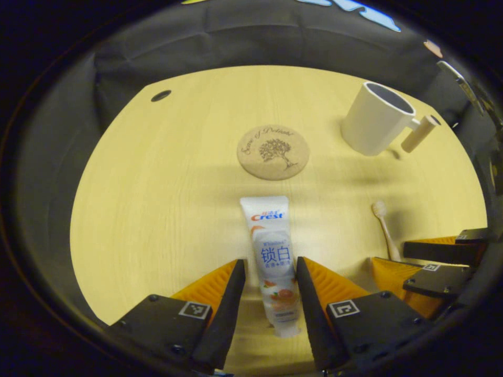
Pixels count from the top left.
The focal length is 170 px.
Would the cup appear on the left or right if this photo were shown unmirrored?
[a] left [b] right
[b] right
If the white toothpaste tube and the cup traded places, would the cup end up to the right or left of the white toothpaste tube?
[a] right [b] left
[b] left
If a horizontal line swept down the image from its top edge, which would it touch first, the white toothpaste tube or the cup?
[a] the white toothpaste tube [b] the cup
[b] the cup
